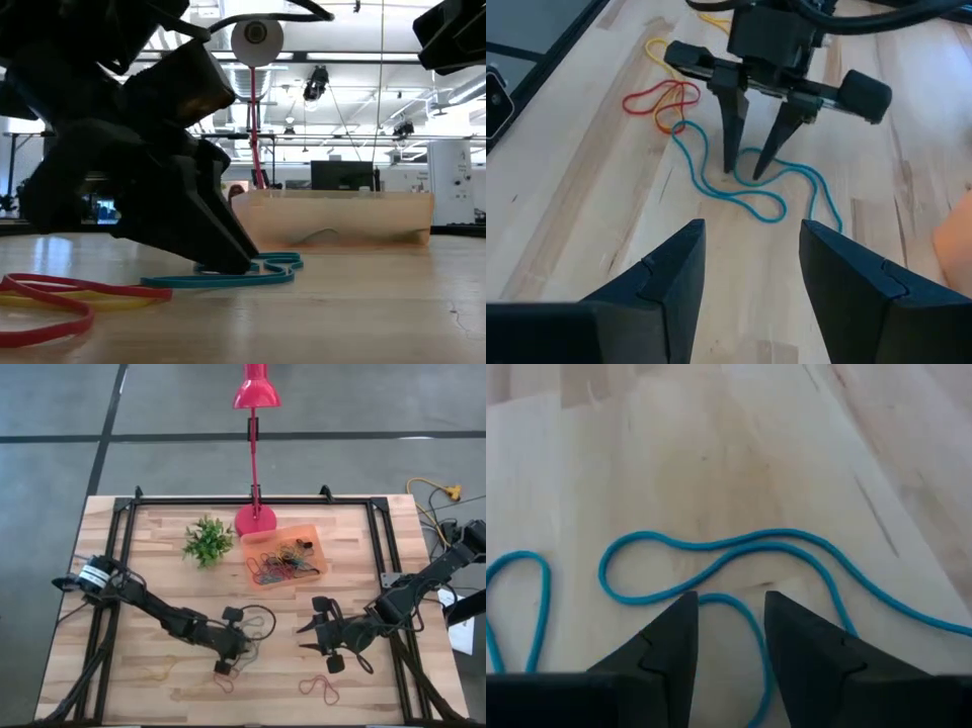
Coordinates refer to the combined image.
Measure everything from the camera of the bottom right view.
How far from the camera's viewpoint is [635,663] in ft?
0.194

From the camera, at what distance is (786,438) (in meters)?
0.143

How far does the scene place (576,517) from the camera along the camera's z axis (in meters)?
0.130

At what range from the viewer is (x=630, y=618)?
113mm

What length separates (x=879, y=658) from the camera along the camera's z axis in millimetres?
66

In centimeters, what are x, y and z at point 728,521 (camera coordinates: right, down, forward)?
(-0.1, -1.0, 12.8)

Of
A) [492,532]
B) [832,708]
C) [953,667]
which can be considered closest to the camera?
[832,708]

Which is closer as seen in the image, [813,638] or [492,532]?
[813,638]

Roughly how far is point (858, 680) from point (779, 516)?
78mm

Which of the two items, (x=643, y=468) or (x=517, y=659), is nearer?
(x=517, y=659)

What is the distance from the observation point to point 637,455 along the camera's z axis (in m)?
0.142

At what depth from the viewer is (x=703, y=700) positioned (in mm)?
103

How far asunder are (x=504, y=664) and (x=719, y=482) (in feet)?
0.338

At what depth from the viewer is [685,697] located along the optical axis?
7.6 centimetres

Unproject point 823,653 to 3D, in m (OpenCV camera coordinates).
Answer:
(0.019, 0.022, 0.068)

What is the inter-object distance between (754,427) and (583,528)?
3.35 inches

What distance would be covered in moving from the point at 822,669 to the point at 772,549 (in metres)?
0.060
